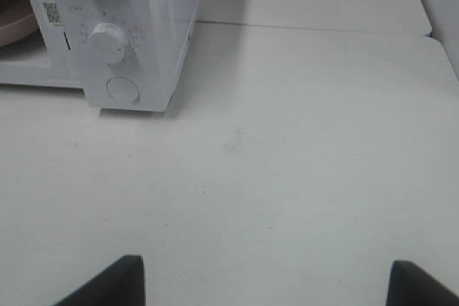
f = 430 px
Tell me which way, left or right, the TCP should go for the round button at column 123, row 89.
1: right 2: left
2: left

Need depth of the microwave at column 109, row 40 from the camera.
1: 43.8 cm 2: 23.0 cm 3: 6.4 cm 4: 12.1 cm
1: 43.8 cm

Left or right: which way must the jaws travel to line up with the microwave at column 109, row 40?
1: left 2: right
1: left

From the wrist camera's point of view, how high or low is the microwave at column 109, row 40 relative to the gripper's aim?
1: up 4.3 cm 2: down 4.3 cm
1: up 4.3 cm

